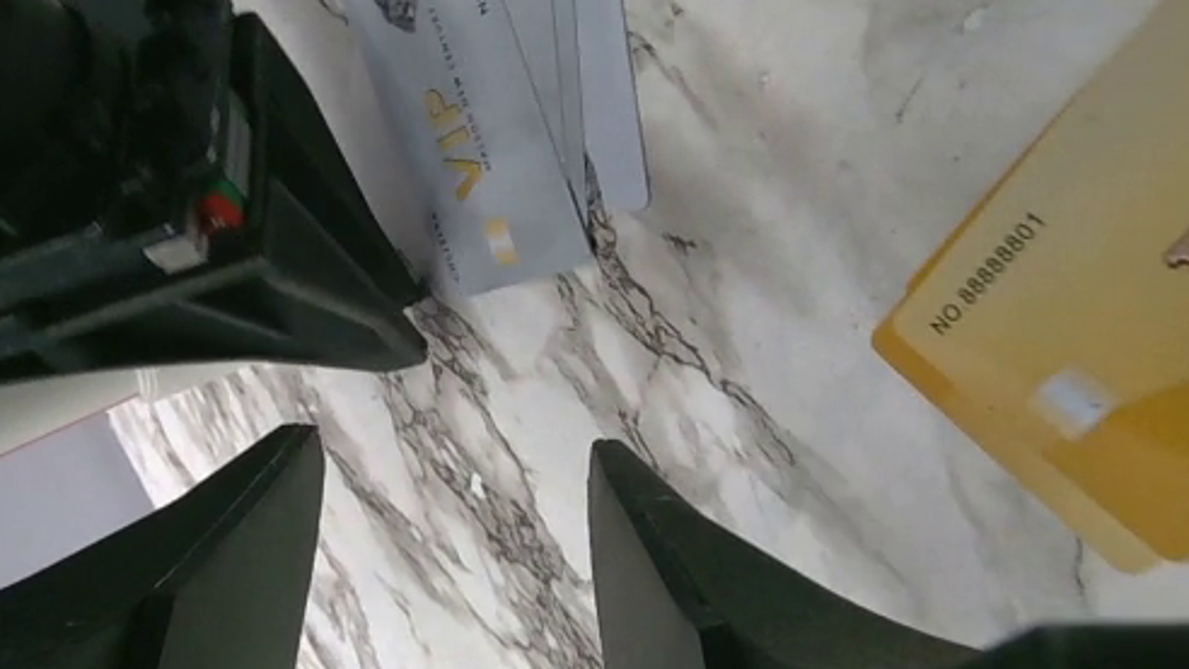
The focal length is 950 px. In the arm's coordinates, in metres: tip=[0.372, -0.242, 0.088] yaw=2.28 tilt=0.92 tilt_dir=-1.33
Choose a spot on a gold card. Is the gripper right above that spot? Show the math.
Gold card: at (1079, 324)
Going straight down, the gripper lands at: (720, 331)
Gap right in the picture ≈ 0.061 m
Gap up in the picture ≈ 0.025 m
Picture right, in the arm's axes = (cos(yaw), sin(yaw)) = (cos(2.28), sin(2.28)) = (-0.651, 0.759)
Picture up, in the arm's axes = (-sin(yaw), cos(yaw)) = (-0.759, -0.651)
Move = gap right × picture right + gap up × picture up = 0.061 × (-0.651, 0.759) + 0.025 × (-0.759, -0.651) = (-0.059, 0.030) m
Goal = tip + move = (0.372, -0.242) + (-0.059, 0.030) = (0.313, -0.212) m
Length of the move = √((-0.059)² + 0.030²) = 0.066 m
Lined up (within 0.02 m)? 0.066 ≥ 0.02, so no
